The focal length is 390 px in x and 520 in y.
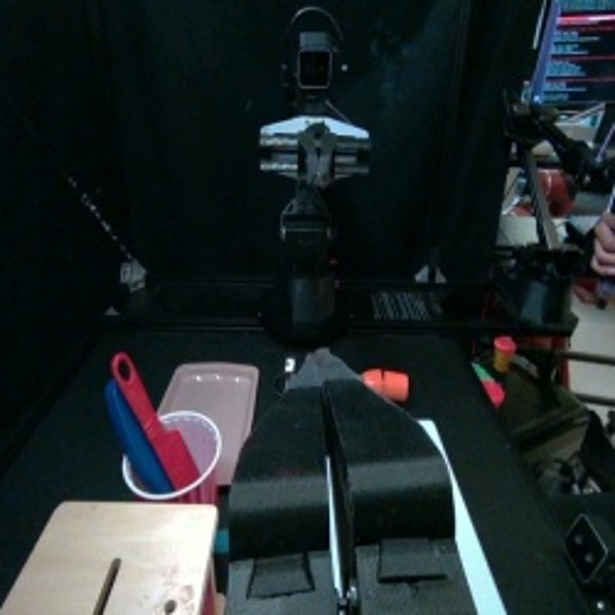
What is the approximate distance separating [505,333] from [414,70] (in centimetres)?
46.4

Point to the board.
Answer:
(471, 539)

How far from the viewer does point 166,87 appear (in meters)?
0.842

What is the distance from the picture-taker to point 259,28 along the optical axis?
80.2 cm

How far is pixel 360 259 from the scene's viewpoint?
0.964 metres

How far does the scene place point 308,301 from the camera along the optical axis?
76.7cm

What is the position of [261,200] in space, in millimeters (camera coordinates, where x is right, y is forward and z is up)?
(-108, 921, 191)

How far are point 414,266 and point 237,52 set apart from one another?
0.557 metres

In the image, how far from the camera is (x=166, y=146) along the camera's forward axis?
2.895 feet

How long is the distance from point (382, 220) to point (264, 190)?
0.939 ft

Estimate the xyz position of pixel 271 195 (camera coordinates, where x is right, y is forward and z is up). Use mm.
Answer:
(-84, 918, 199)

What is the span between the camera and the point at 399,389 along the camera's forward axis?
2.075ft

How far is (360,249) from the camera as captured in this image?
37.61 inches

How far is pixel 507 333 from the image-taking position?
80.7 centimetres

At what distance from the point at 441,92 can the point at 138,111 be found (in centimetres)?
66.8
